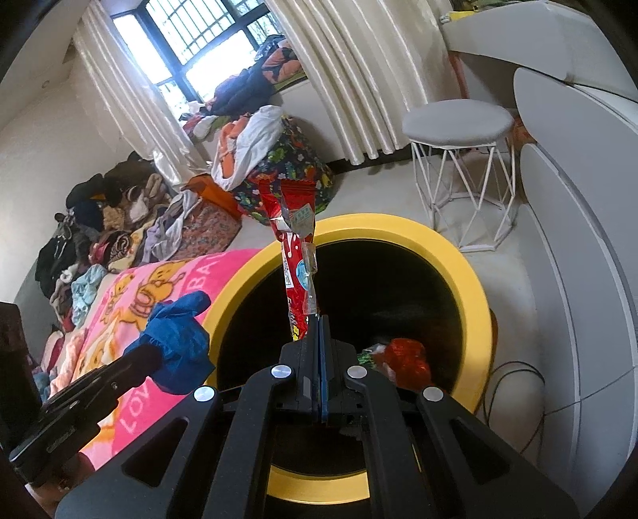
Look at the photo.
> From the camera, how far is the spot at pixel (260,291)? No need to be exact. Reply in plain English.
The spot at pixel (260,291) has a depth from the camera of 11 inches.
> Say whether the spot at pixel (148,223) is located less than 30 inches from the camera that shot this. Write 1 for yes and 0 for no.
0
> Please tell me the depth of the spot at pixel (327,259) as seen from the camera. No need to be exact. Reply in plain English.
The distance between the lens and the spot at pixel (327,259) is 11 inches.
